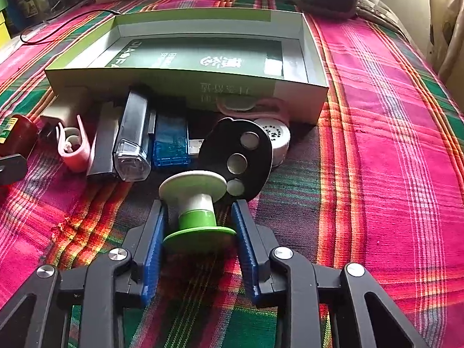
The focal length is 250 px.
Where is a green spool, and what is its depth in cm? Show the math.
Pixel: (193, 190)
Endpoints: (194, 170), (200, 252)
Size in the image = √((200 - 194)² + (252 - 170)²) = 82 px
Actual size ≈ 3.7 cm
Distance from the camera = focal length × actual size / size in the image = 250 × 3.7 / 82 = 11.3 cm
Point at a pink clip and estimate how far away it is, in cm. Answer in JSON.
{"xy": [78, 161], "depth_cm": 14.9}
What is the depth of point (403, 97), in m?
0.184
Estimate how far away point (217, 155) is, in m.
0.130
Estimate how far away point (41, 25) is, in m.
0.489
